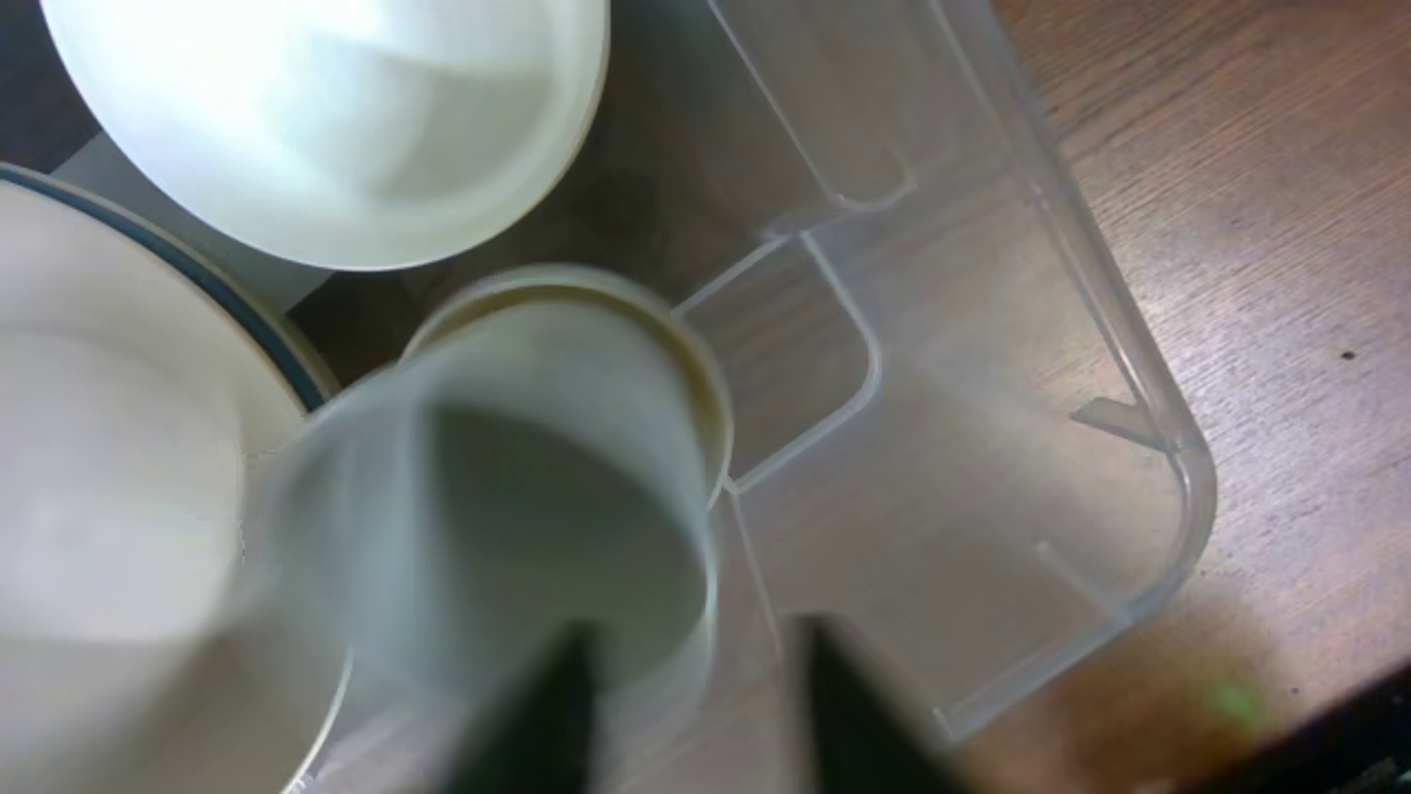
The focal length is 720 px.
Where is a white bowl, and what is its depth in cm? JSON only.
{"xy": [356, 129], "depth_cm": 20.1}
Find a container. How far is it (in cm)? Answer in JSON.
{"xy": [816, 179], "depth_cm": 24.8}
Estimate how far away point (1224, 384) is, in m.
0.292
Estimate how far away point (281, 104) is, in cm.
19.1
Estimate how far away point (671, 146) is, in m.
0.239
